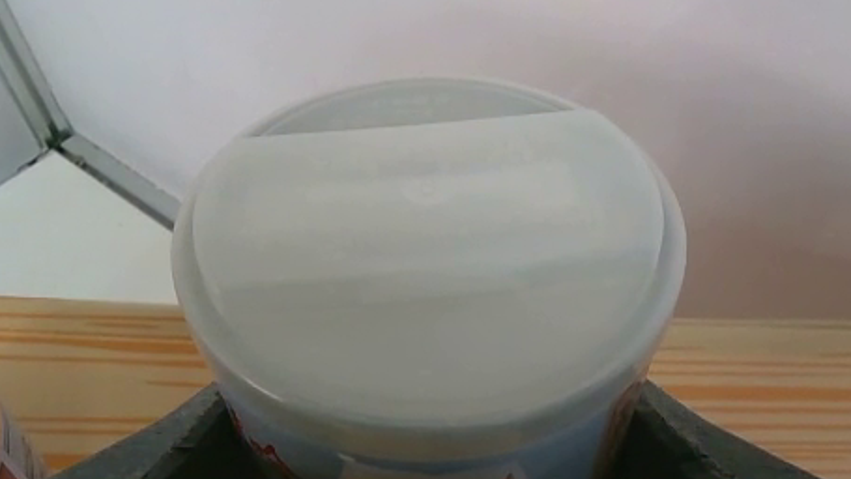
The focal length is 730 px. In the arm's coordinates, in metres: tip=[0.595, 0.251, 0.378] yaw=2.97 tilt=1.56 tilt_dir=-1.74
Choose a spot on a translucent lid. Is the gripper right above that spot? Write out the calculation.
Translucent lid: pixel (432, 274)
Spot straight below the gripper: (436, 379)
Error right in the image ≈ 0.000 m
Error up in the image ≈ -0.022 m, ignoring height (the point only appears above the landing spot because of the viewpoint)
Image right, in the arm's axes = (cos(yaw), sin(yaw)) = (cos(2.97), sin(2.97)) = (-0.985, 0.171)
Image up, in the arm's axes = (-sin(yaw), cos(yaw)) = (-0.171, -0.985)
Move = error right × image right + error up × image up = 0.000 × (-0.985, 0.171) + (-0.022) × (-0.171, -0.985) = (0.004, 0.022) m
Goal = tip + move = (0.595, 0.251) + (0.004, 0.022) = (0.599, 0.273) m
Length of the move = √(0.004² + 0.022²) = 0.022 m
Lined up (within 0.02 m)? 0.022 ≥ 0.02, so no
